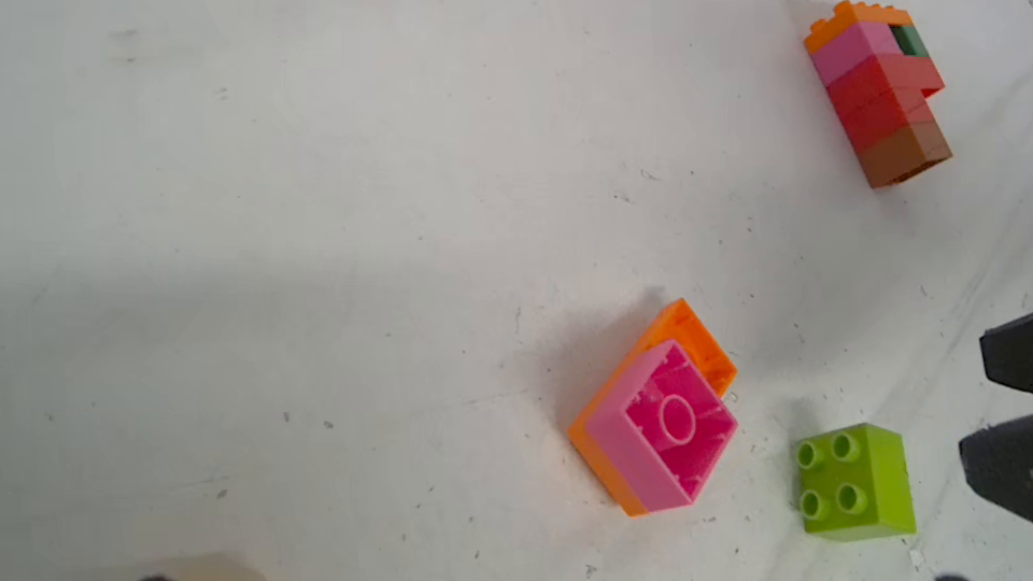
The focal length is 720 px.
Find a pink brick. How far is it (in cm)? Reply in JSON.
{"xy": [660, 427], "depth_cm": 20.2}
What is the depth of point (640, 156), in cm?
28.7
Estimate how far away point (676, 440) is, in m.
0.209
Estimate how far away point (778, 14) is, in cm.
39.9
